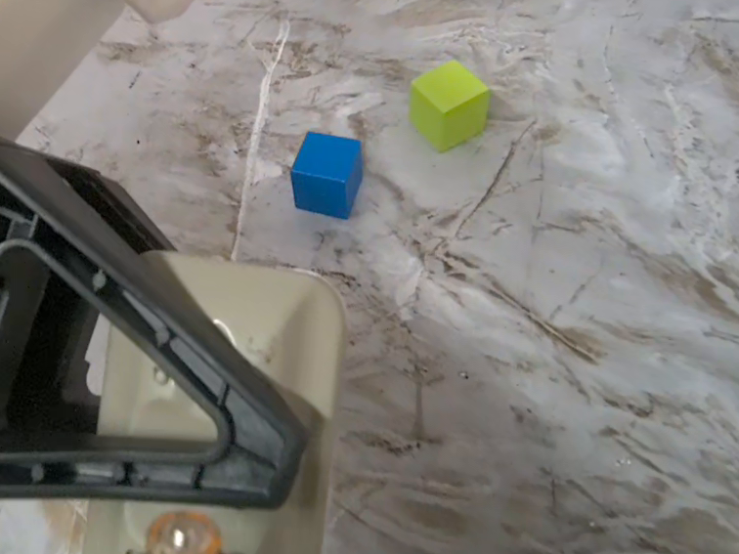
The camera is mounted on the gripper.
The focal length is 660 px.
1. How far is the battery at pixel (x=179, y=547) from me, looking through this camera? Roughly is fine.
9 cm
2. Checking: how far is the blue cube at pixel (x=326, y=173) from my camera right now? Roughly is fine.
35 cm
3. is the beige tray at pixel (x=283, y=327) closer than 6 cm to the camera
nope
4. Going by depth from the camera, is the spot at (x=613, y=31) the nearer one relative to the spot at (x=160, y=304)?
nope
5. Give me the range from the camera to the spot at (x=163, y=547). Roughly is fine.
9 cm
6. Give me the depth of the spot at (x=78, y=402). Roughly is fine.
16 cm
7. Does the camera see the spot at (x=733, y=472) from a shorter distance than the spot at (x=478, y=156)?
yep
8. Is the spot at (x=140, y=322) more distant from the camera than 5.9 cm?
yep
